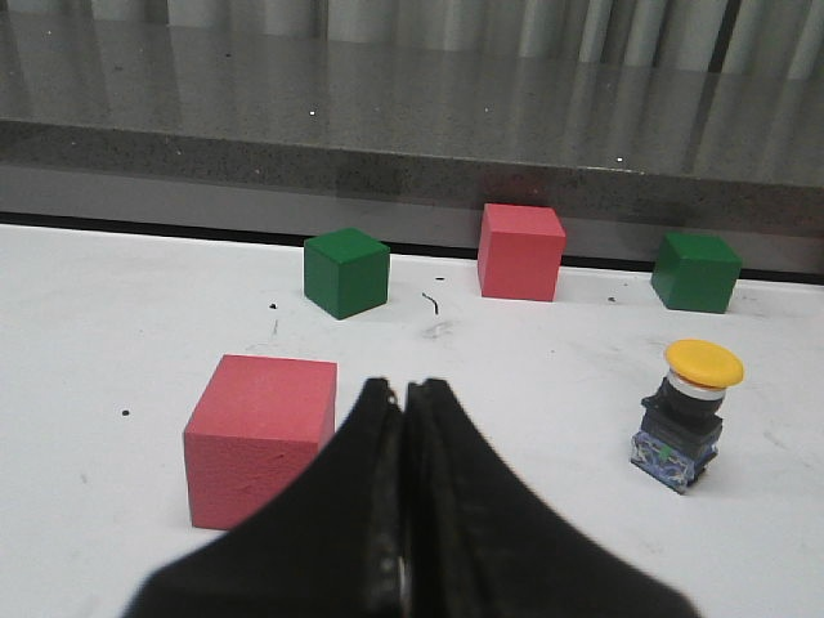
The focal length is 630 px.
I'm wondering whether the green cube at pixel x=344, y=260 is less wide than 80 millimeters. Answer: Yep
